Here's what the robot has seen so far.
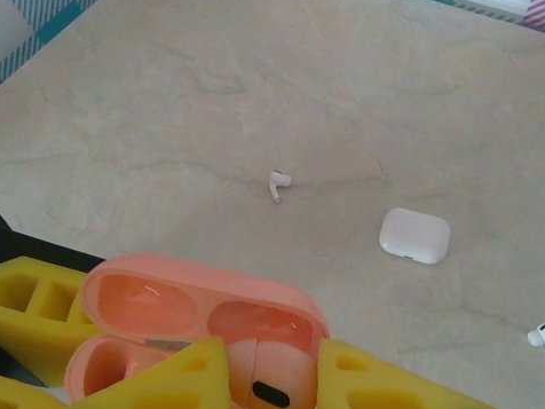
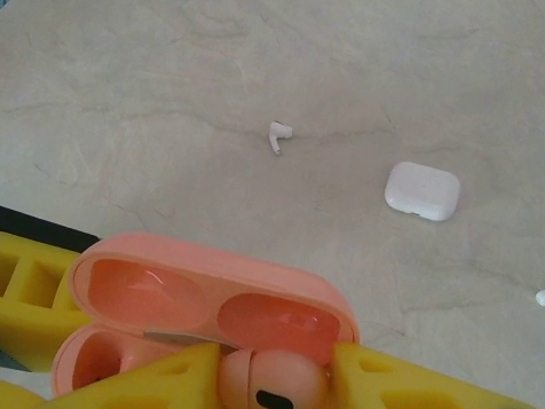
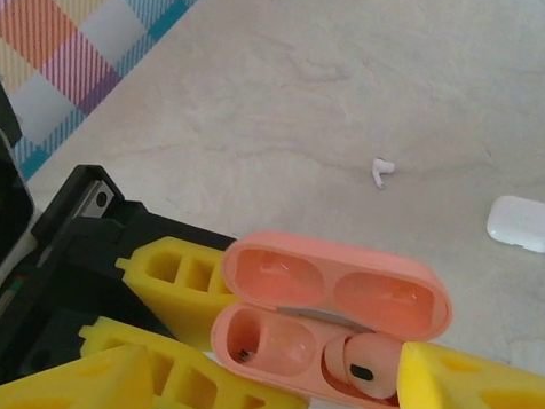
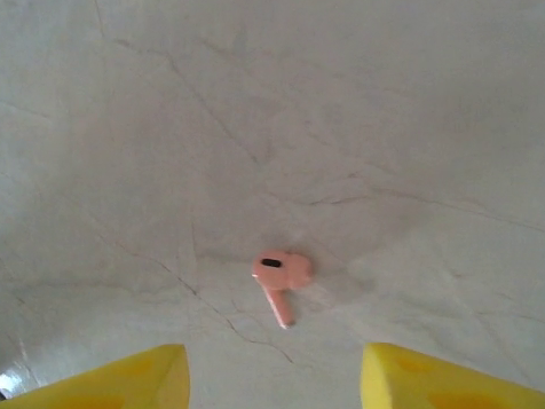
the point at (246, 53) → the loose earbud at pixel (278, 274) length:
85 mm
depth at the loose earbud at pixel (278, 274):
169 mm
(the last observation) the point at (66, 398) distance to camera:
71 mm
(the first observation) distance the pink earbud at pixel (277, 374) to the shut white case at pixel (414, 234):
332 mm
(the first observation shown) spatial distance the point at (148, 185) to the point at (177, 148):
54 mm
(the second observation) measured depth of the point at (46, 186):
461 mm
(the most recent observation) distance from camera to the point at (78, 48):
202 mm
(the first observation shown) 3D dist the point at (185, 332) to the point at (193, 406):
39 mm
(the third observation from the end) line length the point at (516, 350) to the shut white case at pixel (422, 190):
141 mm
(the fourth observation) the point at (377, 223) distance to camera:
162 mm
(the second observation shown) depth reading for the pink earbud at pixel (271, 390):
86 mm
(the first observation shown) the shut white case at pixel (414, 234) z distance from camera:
404 mm
